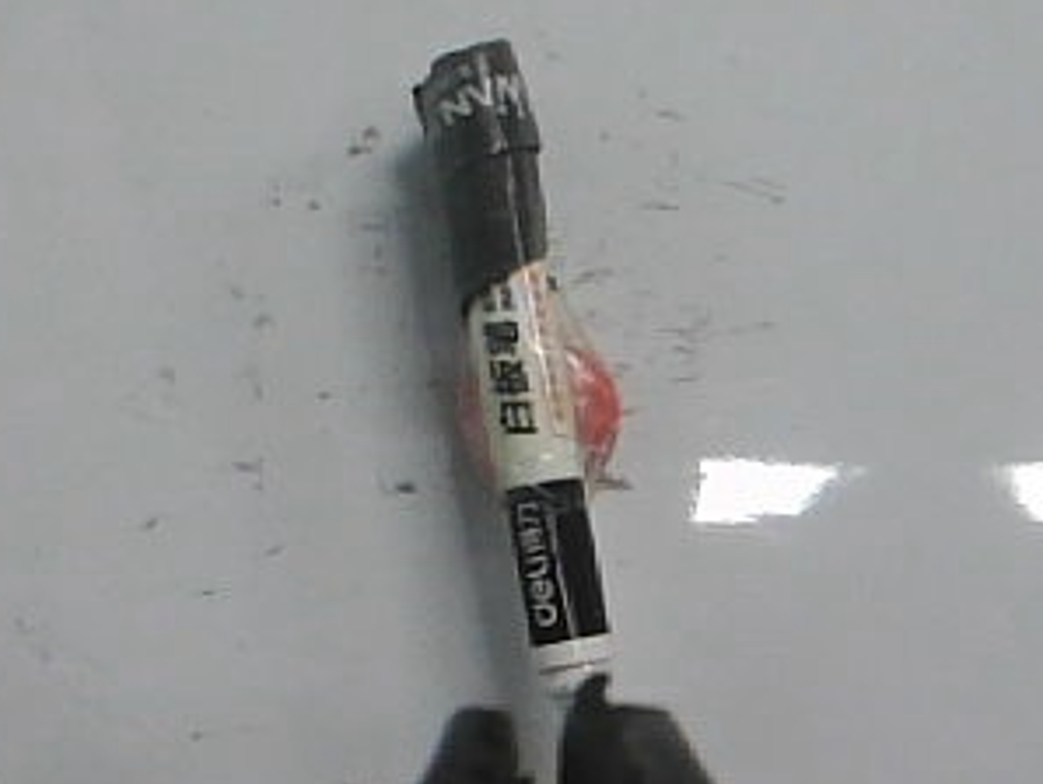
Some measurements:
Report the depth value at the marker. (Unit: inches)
About 11.8 inches.
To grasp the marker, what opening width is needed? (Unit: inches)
About 0.7 inches.
